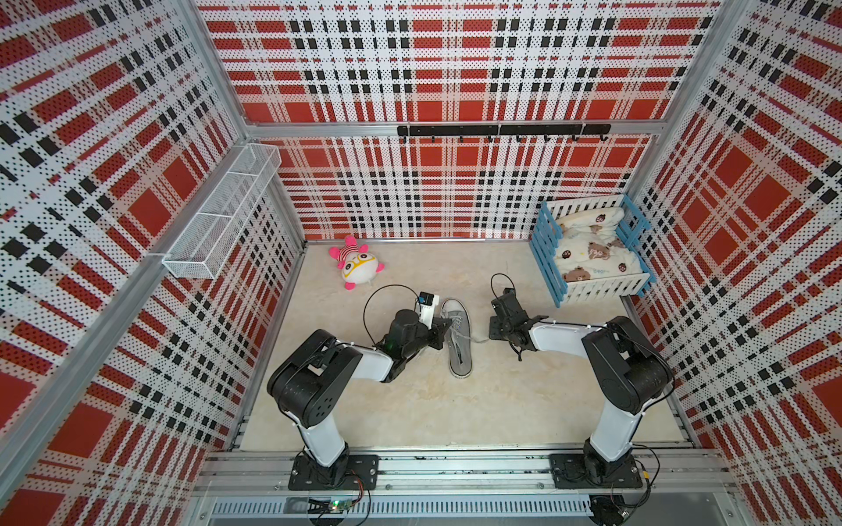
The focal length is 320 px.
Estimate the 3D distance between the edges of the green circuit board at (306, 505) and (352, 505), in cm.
12.6
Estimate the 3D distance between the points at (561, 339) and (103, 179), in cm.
85.8
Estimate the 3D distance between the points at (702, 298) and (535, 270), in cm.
47.1
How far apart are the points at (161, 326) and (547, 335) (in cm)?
78.7
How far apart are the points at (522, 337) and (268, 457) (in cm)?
68.1
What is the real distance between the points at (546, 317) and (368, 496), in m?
0.559
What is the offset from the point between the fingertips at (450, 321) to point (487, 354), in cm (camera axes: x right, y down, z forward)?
11.0, 10.3, 2.7
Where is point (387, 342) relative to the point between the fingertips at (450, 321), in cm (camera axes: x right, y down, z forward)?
-15.1, 2.2, -16.9
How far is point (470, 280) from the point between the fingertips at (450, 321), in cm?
23.5
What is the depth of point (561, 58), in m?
0.796
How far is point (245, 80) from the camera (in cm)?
83.0
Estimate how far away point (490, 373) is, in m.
0.908
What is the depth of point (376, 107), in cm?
88.8
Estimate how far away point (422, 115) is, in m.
0.905
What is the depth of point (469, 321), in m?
0.986
